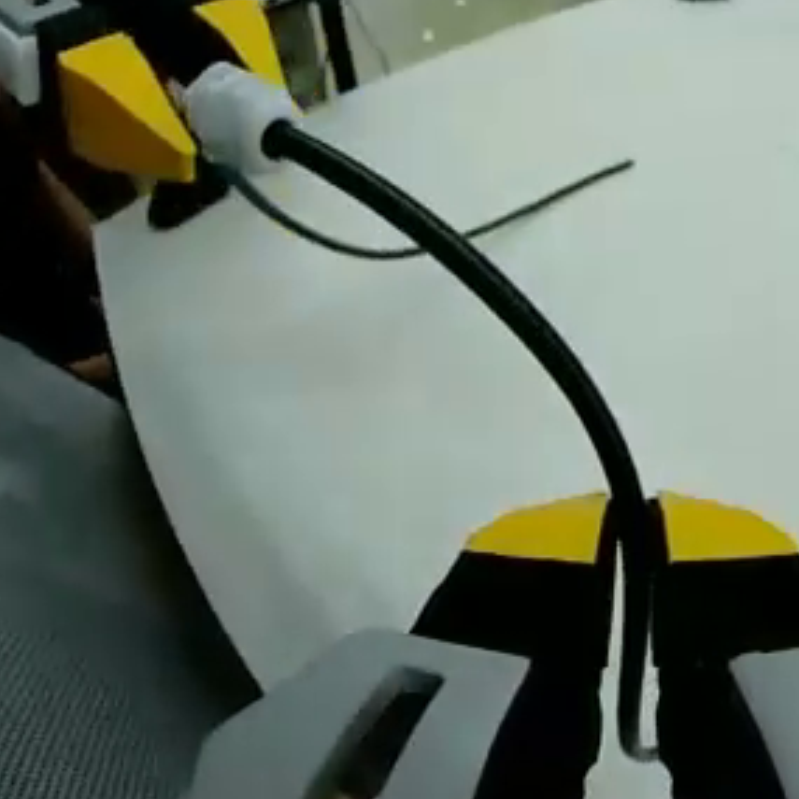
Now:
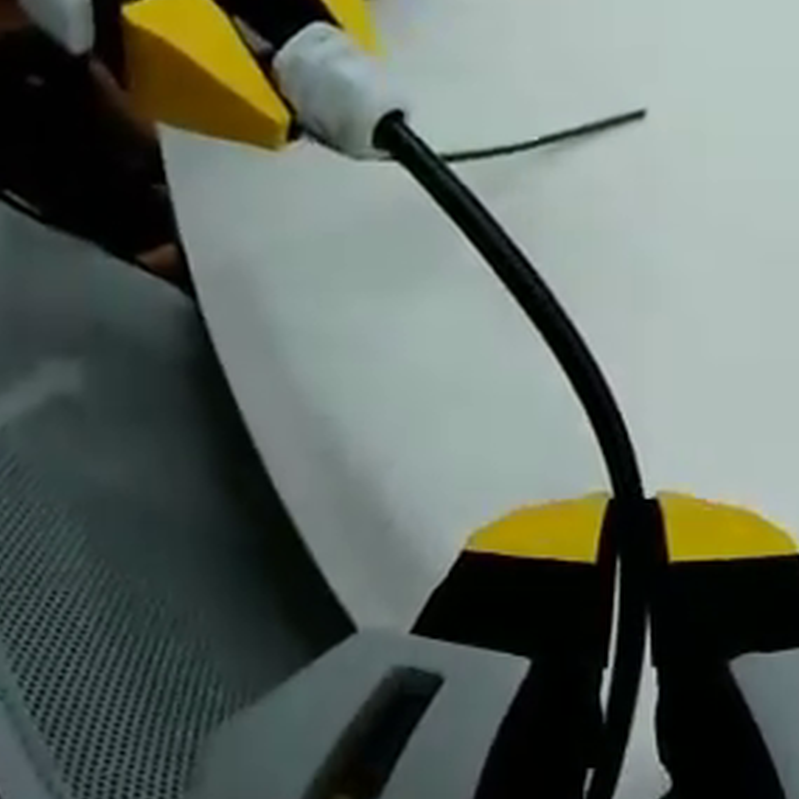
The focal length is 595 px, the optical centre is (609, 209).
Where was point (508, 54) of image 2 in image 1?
[419, 175]
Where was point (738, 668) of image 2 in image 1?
on the gripper
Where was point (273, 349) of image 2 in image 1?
[196, 457]
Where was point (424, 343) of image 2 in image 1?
[334, 455]
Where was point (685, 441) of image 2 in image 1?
hidden
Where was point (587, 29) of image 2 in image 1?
[494, 149]
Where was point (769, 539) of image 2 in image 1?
on the gripper
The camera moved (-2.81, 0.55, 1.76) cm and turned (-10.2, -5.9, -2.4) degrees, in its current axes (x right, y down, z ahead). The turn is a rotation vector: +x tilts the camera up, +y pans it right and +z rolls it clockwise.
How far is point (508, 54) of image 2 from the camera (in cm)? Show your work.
In image 1: (419, 175)
Lens distortion: too large to triangulate
Estimated depth ≈ 50.3 cm
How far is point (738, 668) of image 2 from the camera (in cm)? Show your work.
In image 1: it moves with the camera, so can't triangulate
Estimated depth ≈ 5.1 cm
